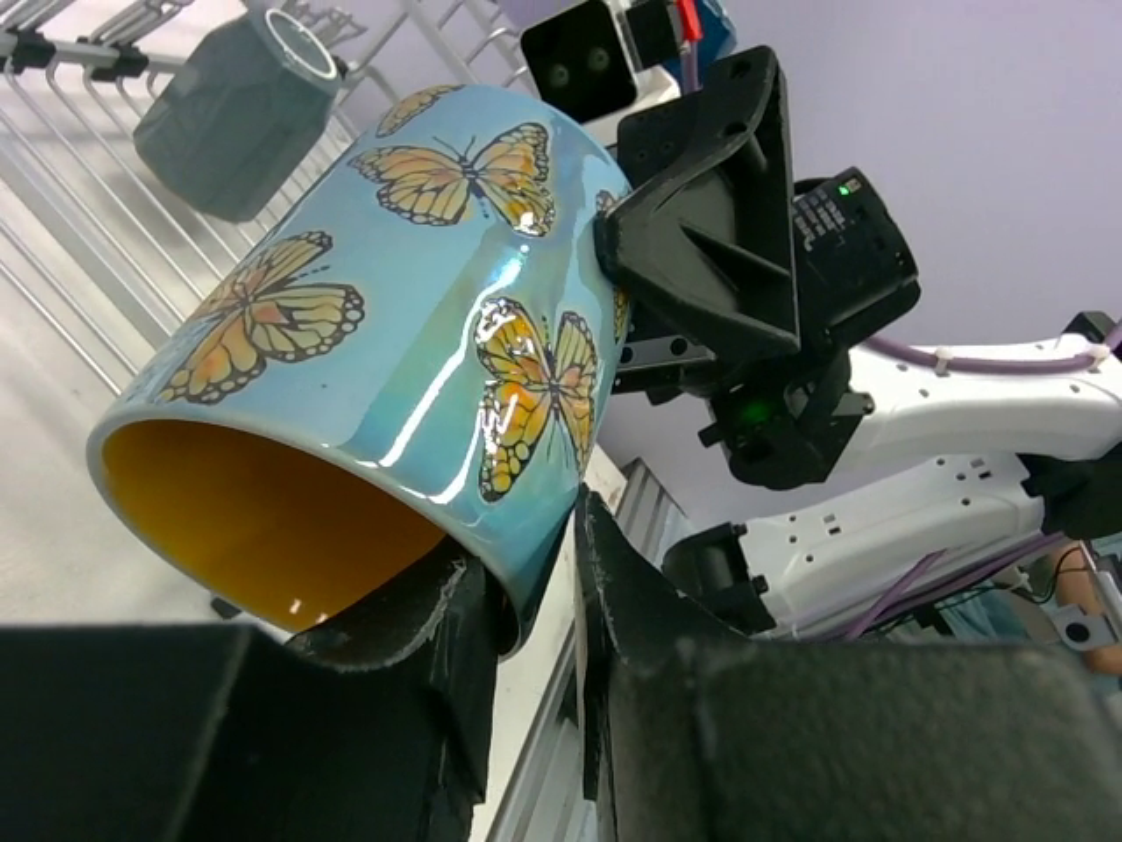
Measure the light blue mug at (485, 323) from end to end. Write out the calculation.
Actual size ≈ 13.6 cm
Edges: (244, 608), (616, 169)
Size in pixels = √((616 − 244)² + (608 − 169)²) = 575 px
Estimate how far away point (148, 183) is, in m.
0.462
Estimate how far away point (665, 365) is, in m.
0.232
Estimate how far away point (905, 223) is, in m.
0.673
